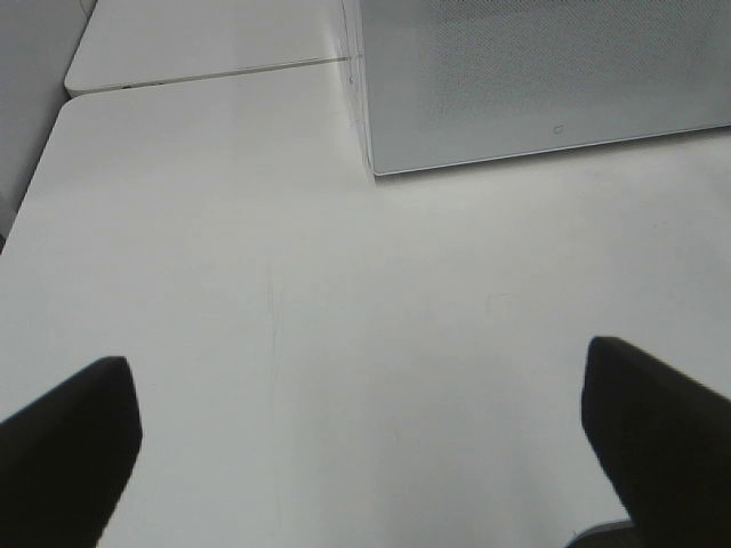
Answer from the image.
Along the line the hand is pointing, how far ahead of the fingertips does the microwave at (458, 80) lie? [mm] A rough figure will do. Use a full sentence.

Along the gripper's pointing direction, the microwave lies ahead of the fingertips by 380 millimetres.

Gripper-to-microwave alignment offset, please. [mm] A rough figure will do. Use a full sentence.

Centering the claw on the microwave means moving it 83 millimetres right and 37 millimetres up.

